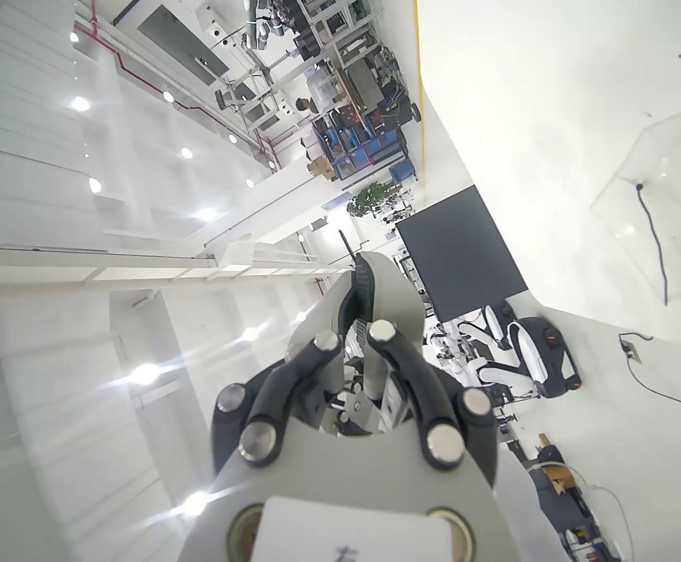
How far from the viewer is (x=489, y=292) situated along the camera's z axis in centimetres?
152.7

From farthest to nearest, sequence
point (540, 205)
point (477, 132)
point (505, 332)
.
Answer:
point (505, 332)
point (477, 132)
point (540, 205)

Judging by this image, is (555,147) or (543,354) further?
(543,354)

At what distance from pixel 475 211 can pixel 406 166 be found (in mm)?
4607

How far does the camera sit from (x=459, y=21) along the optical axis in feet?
1.106

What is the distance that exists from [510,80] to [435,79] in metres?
0.279

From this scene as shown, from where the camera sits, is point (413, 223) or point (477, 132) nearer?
point (477, 132)

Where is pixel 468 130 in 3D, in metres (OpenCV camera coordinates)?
(0.246, -0.266, 0.498)

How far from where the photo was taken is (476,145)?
492 mm

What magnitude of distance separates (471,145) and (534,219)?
20.6cm

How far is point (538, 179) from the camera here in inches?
13.90

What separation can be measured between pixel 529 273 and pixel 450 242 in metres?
1.124

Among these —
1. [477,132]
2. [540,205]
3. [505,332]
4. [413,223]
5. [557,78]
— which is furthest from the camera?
[505,332]

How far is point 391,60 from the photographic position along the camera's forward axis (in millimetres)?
3251

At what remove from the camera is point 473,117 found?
0.448 metres

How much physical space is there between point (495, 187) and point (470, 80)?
20.2cm

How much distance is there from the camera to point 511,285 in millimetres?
1482

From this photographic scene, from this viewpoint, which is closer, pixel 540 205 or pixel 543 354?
pixel 540 205

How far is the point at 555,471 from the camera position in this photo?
10.747 feet

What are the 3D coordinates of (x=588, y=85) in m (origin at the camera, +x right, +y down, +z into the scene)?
(0.211, -0.155, 0.202)

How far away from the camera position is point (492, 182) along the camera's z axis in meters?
0.501

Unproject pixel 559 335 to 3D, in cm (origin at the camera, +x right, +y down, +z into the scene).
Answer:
(173.2, 56.6, 197.9)

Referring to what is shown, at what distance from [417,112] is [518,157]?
371.4cm
